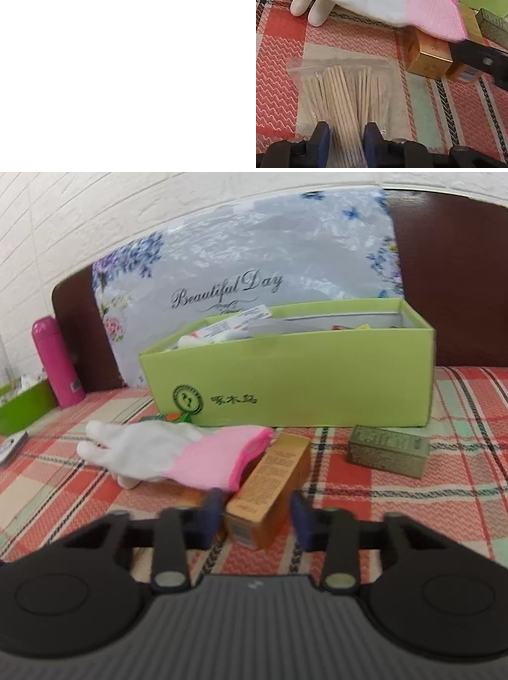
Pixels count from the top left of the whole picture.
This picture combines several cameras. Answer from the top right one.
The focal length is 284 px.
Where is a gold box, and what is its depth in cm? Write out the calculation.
Location: (428, 56)
Edge pixels: (420, 75), (432, 36)
Apparent size = √((432 − 420)² + (75 − 36)²) = 41 px
Physical size ≈ 3.3 cm
Depth = focal length × physical size ÷ apparent size = 284 × 3.3 ÷ 41 = 22.9 cm
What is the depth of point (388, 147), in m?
0.109
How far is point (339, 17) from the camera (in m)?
0.251
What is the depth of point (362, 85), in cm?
19.4
